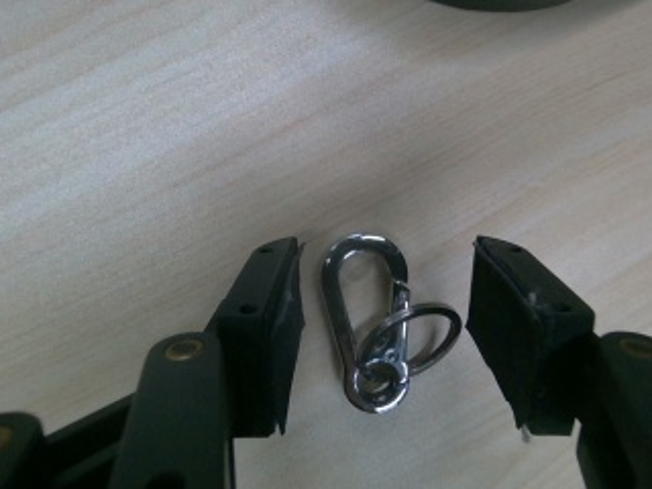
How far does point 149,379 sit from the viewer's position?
6.1cm

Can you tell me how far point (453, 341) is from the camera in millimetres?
127

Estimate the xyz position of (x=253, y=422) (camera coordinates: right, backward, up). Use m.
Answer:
(-0.012, -0.074, -0.030)

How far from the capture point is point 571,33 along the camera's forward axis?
0.123 metres

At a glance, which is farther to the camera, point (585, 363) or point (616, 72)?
point (616, 72)

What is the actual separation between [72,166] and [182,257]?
0.033 meters

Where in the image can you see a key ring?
[373, 322]

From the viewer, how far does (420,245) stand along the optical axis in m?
0.124

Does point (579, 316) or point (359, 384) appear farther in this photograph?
point (359, 384)

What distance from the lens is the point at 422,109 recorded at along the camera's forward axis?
118mm

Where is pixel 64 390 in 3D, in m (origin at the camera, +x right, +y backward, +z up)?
(-0.065, -0.113, -0.036)

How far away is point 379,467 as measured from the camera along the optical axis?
132mm

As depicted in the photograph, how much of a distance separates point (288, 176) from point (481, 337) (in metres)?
0.061

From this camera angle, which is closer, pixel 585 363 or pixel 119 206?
pixel 585 363

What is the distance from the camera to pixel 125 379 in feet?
0.377

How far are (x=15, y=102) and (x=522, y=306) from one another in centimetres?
11.5

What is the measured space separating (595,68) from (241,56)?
0.102 m

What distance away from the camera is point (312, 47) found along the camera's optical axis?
11.1 cm
